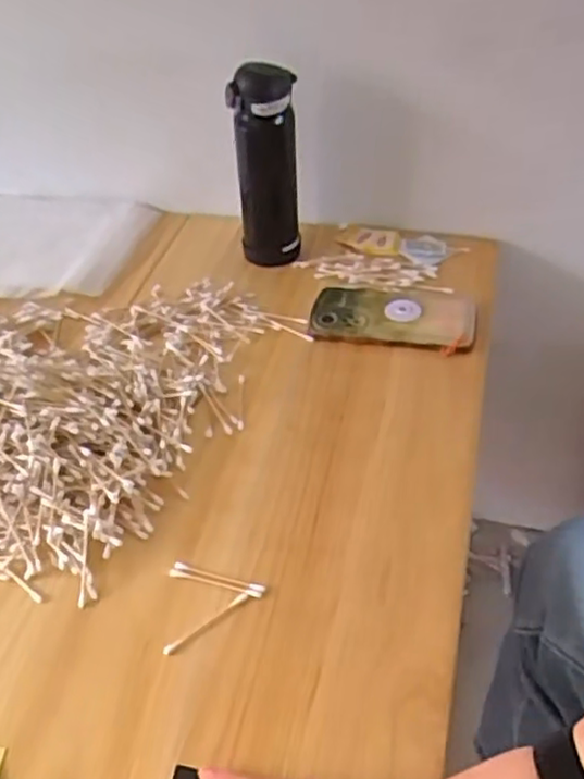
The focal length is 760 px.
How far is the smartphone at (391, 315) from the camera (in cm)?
76.9
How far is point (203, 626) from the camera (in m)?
0.538
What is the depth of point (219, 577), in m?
0.563
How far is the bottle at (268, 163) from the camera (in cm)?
80.7
